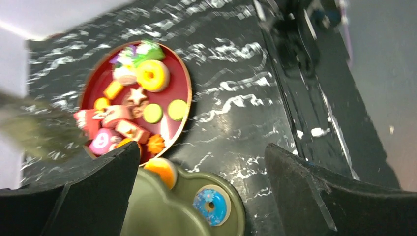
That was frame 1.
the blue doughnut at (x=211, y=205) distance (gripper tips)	265 mm
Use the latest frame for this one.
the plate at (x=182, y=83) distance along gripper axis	284 mm
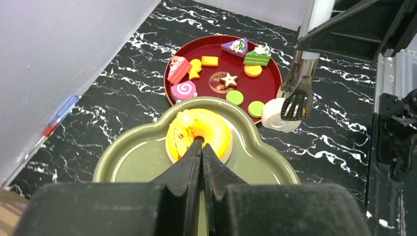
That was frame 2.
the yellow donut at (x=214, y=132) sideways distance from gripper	right 12 mm
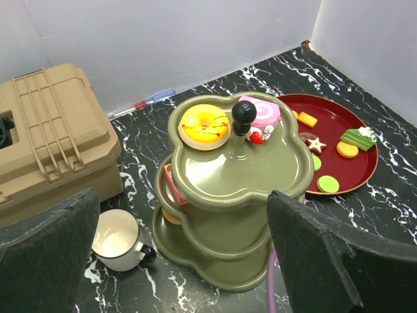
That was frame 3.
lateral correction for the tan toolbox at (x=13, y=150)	left 253 mm
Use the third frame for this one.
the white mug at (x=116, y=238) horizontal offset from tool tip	left 113 mm
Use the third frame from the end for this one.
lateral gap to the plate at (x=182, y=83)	left 48 mm
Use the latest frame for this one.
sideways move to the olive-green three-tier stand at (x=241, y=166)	right 73 mm
